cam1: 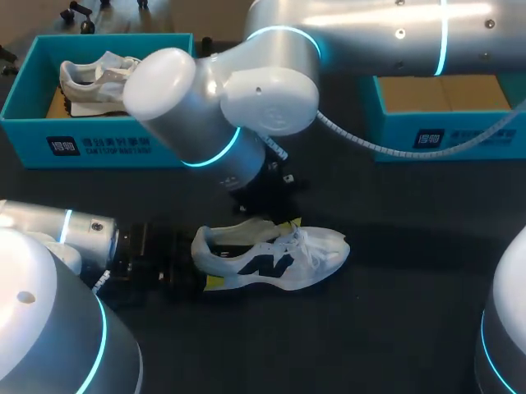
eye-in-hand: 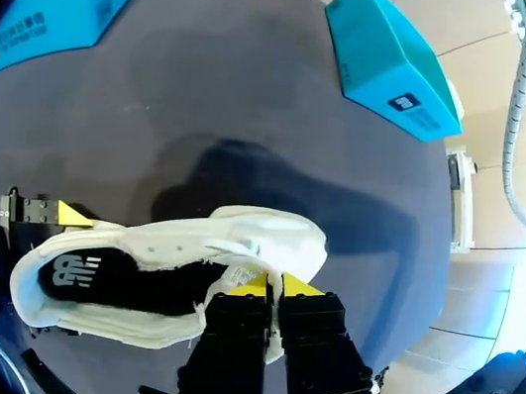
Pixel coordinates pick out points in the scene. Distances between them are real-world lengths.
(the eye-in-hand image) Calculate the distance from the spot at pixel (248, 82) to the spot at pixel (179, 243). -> Best guess: 216 millimeters.
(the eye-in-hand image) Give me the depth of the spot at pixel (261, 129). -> About 248 millimeters.
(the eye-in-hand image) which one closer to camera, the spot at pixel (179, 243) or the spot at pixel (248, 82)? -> The spot at pixel (179, 243) is closest.
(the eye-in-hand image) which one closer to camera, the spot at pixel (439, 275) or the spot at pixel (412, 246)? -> Should be the spot at pixel (412, 246).
